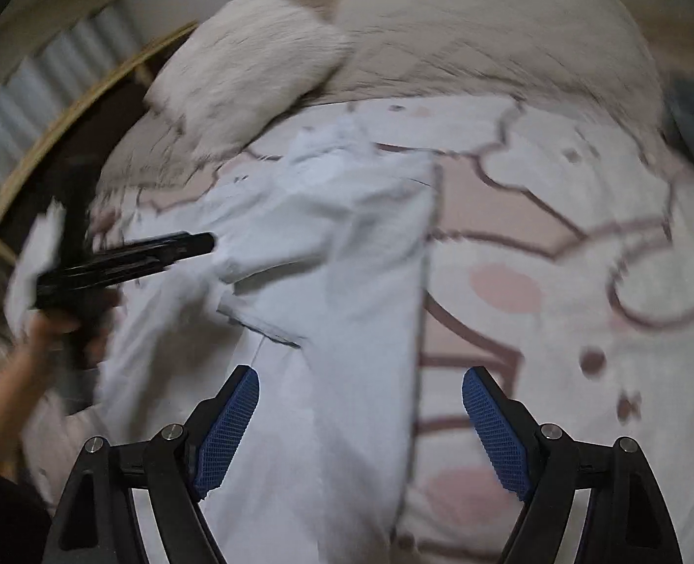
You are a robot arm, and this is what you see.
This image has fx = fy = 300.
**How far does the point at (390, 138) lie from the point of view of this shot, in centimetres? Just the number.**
35.9

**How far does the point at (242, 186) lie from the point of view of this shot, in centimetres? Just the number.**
42.1

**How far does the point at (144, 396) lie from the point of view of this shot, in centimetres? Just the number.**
27.5

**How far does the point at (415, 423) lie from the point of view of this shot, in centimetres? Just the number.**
18.4

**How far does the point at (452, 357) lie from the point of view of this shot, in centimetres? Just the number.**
20.0

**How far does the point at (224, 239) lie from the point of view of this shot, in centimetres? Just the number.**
36.6

